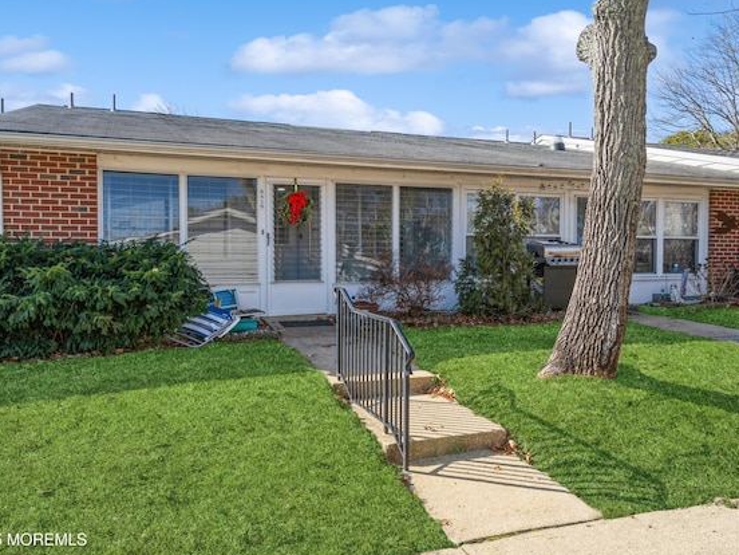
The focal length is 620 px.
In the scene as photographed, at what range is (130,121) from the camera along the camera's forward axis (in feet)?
30.8

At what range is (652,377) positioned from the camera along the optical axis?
538cm

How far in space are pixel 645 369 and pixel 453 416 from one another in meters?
2.21

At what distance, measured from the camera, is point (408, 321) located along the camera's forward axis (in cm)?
837

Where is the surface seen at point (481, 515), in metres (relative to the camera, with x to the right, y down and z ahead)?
(0.58, 1.23, 3.21)

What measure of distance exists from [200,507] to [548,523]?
5.70 feet

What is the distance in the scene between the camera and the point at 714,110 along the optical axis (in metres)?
26.8

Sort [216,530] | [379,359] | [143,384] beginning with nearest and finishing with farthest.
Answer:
[216,530]
[379,359]
[143,384]

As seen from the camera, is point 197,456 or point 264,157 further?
point 264,157

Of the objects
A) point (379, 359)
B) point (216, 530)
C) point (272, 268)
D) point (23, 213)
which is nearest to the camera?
point (216, 530)

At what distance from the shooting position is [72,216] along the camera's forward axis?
7.64 meters

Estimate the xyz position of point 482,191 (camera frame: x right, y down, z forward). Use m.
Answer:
(1.68, -1.28, 9.25)

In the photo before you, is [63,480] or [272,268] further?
[272,268]

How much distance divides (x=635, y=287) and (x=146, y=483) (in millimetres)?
9603

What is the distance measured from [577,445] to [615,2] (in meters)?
3.65

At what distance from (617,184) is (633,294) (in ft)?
21.1

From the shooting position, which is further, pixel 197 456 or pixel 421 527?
pixel 197 456

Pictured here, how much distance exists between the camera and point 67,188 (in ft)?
24.9

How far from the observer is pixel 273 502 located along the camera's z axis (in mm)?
3176

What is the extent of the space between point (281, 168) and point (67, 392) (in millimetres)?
4617

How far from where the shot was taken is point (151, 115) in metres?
10.7

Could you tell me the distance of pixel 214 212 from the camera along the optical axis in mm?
8514

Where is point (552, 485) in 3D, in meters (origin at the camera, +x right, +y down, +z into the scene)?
(1.05, 1.20, 3.56)
